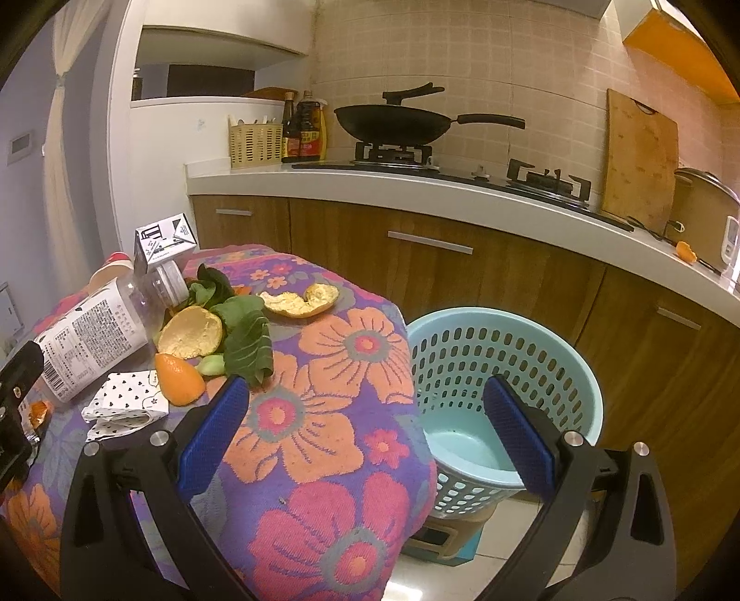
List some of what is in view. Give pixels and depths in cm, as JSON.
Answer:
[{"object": "teal basket", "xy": [508, 337], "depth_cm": 39.1}]

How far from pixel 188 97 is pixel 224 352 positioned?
808 mm

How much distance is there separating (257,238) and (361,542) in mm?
644

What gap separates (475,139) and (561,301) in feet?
2.238

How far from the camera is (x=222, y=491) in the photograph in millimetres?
118

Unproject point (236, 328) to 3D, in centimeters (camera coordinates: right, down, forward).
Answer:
(-10.9, 2.3, 21.6)

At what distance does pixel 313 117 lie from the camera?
2.965 ft

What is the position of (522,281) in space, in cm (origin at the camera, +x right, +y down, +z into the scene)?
(24.7, -3.1, 41.1)

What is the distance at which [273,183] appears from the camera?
528 mm

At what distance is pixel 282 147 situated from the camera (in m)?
0.844

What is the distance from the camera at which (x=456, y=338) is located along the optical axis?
0.406m

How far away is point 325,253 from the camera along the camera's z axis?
56.5cm

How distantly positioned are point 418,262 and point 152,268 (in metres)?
0.399

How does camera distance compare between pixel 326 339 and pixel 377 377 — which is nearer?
pixel 377 377

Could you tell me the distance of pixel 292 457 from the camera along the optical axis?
145 mm

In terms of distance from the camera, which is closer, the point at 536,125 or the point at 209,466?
the point at 209,466

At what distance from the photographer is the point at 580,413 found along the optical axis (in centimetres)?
25.7

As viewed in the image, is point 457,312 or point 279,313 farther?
point 457,312
